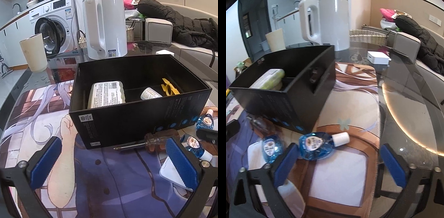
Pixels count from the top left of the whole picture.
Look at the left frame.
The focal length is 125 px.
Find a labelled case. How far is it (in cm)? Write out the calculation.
Location: (106, 94)
Endpoints: (89, 96), (123, 90)
Size in pixels = √((123 − 89)² + (96 − 90)²) = 35 px
Real size ≈ 5.3 cm
Depth = focal length × real size ÷ size in pixels = 125 × 5.3 ÷ 35 = 18.9 cm
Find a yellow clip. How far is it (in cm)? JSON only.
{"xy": [168, 86], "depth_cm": 21.9}
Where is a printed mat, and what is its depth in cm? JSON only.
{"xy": [37, 128], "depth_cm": 18.8}
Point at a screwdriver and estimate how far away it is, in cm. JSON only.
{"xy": [147, 142], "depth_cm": 13.9}
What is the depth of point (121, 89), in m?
0.20
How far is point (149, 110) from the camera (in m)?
0.13
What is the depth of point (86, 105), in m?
0.19
